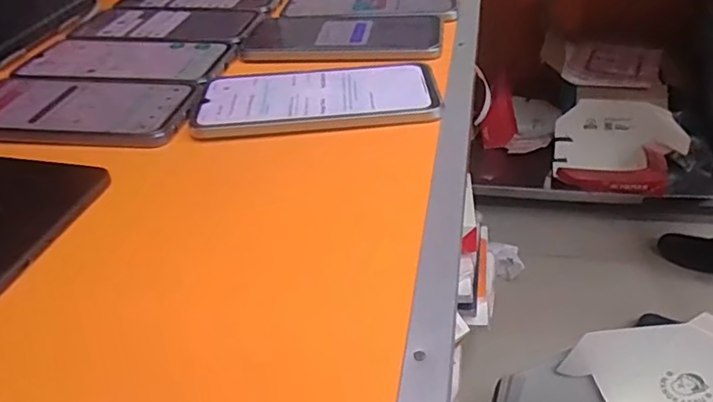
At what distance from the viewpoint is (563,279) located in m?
1.432

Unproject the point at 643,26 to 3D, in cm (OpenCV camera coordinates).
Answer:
(90.7, -55.1, 177.4)

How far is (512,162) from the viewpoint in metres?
1.691

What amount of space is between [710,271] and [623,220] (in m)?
0.260

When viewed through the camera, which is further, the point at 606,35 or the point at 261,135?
the point at 606,35

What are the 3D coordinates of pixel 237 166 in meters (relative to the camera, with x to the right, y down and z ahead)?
(-0.076, -0.022, 0.370)

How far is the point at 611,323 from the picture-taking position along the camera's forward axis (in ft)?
4.026

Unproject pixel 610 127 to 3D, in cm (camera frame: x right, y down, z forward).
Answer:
(69.9, -20.3, 154.4)

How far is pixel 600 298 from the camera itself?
1.347 meters

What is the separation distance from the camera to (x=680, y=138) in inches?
57.37

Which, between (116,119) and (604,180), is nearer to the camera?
(116,119)

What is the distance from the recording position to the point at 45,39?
0.551m

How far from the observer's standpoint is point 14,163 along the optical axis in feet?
1.184

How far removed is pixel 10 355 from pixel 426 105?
27.3cm

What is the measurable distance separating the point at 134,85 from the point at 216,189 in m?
0.140

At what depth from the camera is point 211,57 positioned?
0.481 m

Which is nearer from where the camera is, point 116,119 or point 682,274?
point 116,119

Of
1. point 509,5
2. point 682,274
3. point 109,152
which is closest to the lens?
point 109,152

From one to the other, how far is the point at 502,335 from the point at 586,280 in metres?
0.516

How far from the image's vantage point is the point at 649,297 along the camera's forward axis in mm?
1318

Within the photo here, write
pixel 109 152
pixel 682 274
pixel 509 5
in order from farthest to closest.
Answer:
pixel 509 5 → pixel 682 274 → pixel 109 152

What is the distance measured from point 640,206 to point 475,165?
0.483 metres

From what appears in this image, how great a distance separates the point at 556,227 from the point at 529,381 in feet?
3.813
